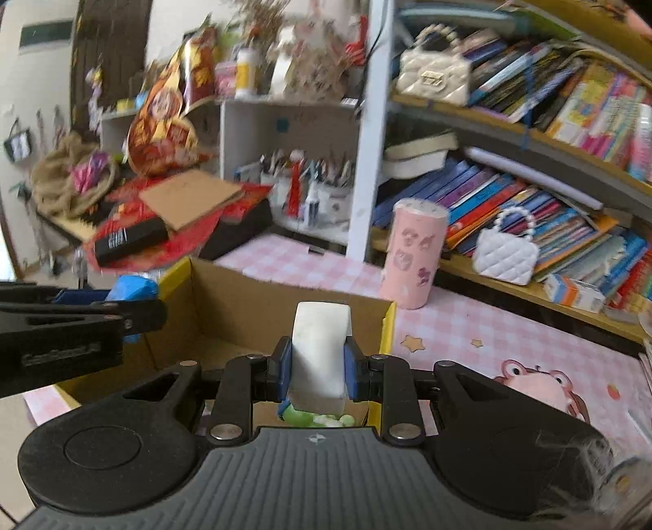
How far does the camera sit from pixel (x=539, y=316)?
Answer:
19.5 inches
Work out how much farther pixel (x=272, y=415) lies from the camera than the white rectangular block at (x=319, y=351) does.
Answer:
6.5 inches
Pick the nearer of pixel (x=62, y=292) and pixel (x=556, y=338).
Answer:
Pixel (x=62, y=292)
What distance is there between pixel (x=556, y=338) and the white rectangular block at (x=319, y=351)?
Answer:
21.6 inches
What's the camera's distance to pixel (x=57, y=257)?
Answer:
71.1 inches
